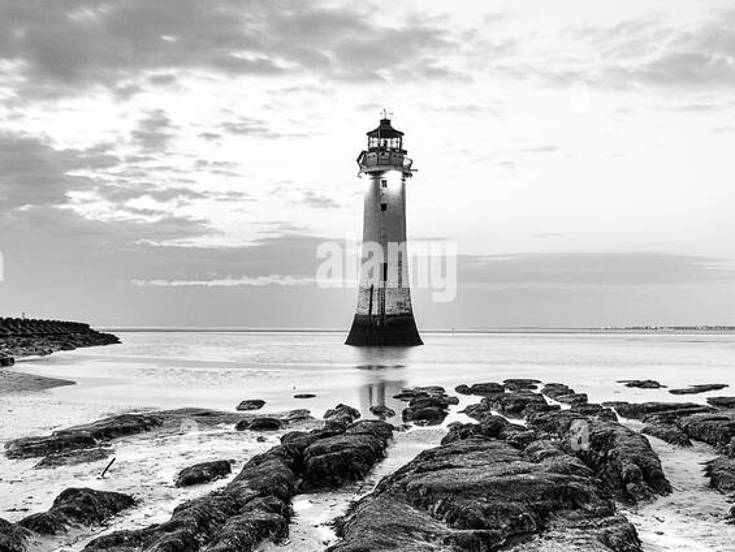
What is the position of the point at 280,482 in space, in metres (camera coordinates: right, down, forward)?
(-1.30, 3.16, 10.18)

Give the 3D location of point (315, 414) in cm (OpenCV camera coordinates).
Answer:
(-153, 425, 2042)

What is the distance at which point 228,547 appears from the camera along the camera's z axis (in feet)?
23.5

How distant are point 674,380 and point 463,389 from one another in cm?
1290

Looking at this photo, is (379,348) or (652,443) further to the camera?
(379,348)

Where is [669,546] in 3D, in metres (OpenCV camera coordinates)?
(3.64, 3.27, 7.90)

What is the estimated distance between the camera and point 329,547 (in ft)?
25.5

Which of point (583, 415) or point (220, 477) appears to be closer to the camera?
point (220, 477)

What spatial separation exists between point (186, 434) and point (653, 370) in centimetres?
3219

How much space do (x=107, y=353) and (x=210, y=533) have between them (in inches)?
2238

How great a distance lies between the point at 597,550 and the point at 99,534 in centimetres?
593

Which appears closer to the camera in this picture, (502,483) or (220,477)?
(502,483)

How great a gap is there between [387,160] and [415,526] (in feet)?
144

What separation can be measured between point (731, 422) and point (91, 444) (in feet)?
45.8

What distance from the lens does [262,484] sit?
32.5 feet

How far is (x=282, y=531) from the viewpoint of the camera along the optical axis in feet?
27.4

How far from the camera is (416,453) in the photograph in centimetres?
1384

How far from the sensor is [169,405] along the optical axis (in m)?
23.0

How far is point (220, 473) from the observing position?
11.9 m

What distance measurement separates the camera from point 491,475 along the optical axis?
938cm

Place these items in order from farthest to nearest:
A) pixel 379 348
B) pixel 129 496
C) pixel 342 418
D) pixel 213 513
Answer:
pixel 379 348 > pixel 342 418 > pixel 129 496 > pixel 213 513

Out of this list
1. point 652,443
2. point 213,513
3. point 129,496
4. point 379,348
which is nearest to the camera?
point 213,513

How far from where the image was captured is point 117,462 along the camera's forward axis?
41.8 ft
